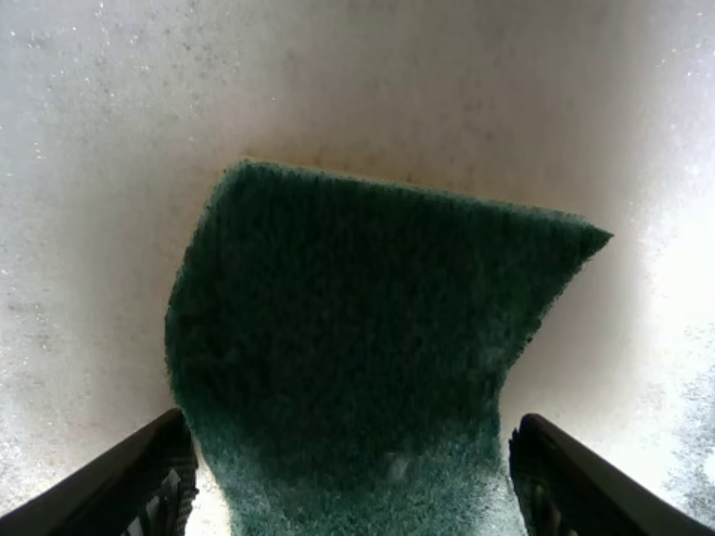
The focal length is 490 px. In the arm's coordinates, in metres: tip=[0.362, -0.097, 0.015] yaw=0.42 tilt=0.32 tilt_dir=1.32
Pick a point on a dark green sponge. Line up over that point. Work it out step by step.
Dark green sponge: pixel (365, 343)
Spot straight below the gripper: (349, 439)
Gap right in the image ≈ 0.000 m
Gap up in the image ≈ 0.023 m
Image right, in the arm's axes = (cos(yaw), sin(yaw)) = (cos(0.42), sin(0.42)) = (0.913, 0.408)
Image up, in the arm's axes = (-sin(yaw), cos(yaw)) = (-0.408, 0.913)
Move = gap right × image right + gap up × image up = 0.000 × (0.913, 0.408) + 0.023 × (-0.408, 0.913) = (-0.009, 0.021) m
Goal = tip + move = (0.362, -0.097) + (-0.009, 0.021) = (0.353, -0.076) m
Distance to move = √((-0.009)² + 0.021²) = 0.023 m
Lined up before the move (within 0.02 m)? 0.023 ≥ 0.02, so no
